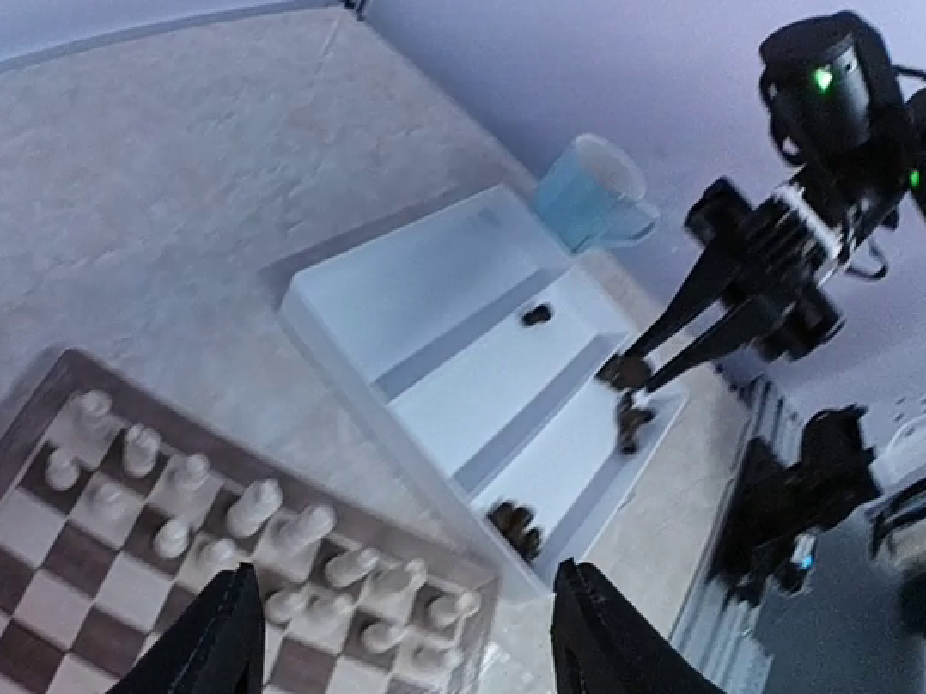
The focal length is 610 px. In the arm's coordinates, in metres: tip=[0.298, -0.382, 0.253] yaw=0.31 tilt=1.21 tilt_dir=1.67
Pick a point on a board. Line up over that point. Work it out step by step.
Board: pixel (40, 596)
Going straight down, the gripper lands at: (188, 668)
Gap right in the picture ≈ -0.078 m
Gap up in the picture ≈ 0.019 m
Picture right, in the arm's axes = (cos(yaw), sin(yaw)) = (cos(0.31), sin(0.31)) = (0.952, 0.305)
Picture up, in the arm's axes = (-sin(yaw), cos(yaw)) = (-0.305, 0.952)
Move = gap right × picture right + gap up × picture up = -0.078 × (0.952, 0.305) + 0.019 × (-0.305, 0.952) = (-0.080, -0.006) m
Goal = tip + move = (0.298, -0.382) + (-0.080, -0.006) = (0.218, -0.388) m
Distance to move = √((-0.080)² + (-0.006)²) = 0.080 m
Already lined up (within 0.02 m)? 0.080 ≥ 0.02, so no
